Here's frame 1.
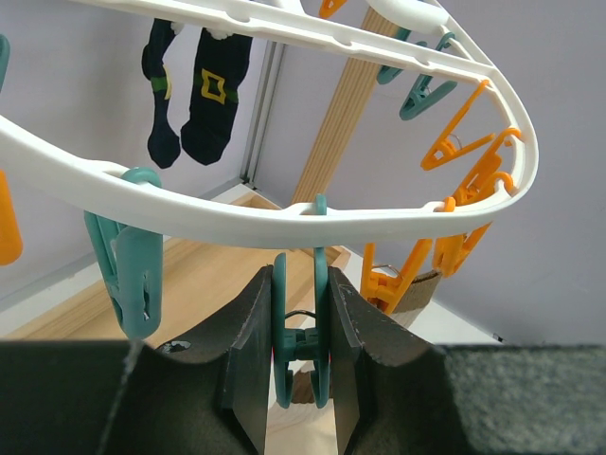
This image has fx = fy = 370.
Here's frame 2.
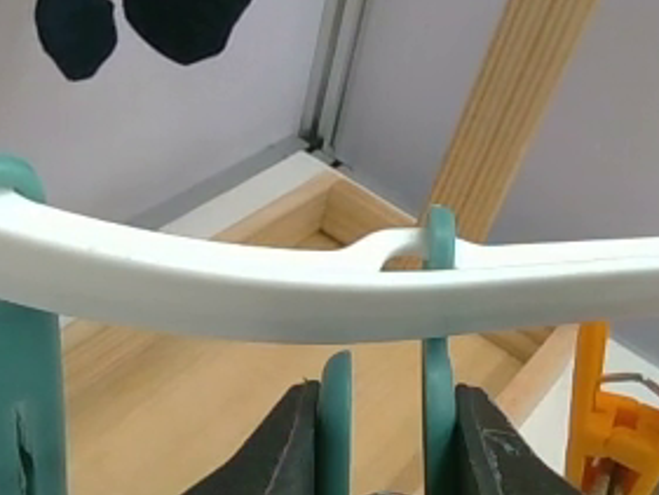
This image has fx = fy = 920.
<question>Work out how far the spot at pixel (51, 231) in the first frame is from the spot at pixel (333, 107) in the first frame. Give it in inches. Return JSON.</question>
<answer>{"estimate_in": 16.9}</answer>
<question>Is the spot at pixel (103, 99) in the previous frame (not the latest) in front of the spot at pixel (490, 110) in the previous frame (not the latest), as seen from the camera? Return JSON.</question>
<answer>{"estimate": true}</answer>
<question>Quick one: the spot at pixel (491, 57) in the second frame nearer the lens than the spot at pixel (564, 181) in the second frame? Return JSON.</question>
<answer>{"estimate": true}</answer>
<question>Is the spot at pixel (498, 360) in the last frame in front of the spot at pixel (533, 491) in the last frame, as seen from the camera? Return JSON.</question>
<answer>{"estimate": false}</answer>
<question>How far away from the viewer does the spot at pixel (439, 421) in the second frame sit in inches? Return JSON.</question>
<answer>{"estimate_in": 4.9}</answer>
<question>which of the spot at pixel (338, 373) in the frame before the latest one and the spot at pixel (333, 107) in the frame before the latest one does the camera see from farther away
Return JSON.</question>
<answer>{"estimate": "spot at pixel (333, 107) in the frame before the latest one"}</answer>
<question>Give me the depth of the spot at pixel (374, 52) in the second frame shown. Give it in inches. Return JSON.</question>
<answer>{"estimate_in": 33.0}</answer>
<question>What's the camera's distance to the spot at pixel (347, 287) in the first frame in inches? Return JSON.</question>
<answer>{"estimate_in": 4.8}</answer>
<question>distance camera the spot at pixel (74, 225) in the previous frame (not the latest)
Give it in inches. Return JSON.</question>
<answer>{"estimate_in": 21.7}</answer>
